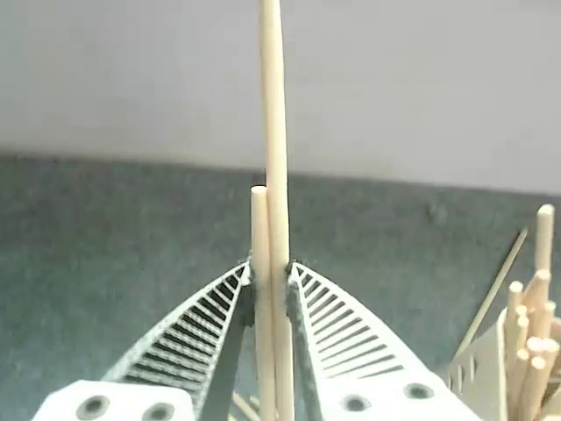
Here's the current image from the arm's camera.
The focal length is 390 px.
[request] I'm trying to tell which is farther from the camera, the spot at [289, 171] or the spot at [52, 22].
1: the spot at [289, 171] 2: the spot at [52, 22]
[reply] 1
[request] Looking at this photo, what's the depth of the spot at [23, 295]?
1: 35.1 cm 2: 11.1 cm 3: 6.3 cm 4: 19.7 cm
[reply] 1
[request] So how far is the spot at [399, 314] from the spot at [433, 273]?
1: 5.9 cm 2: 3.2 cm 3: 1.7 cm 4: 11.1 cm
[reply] 1
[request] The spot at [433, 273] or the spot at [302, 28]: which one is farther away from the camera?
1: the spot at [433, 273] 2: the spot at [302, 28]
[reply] 1
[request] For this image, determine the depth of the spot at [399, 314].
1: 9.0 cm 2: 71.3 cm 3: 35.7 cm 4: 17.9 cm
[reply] 3
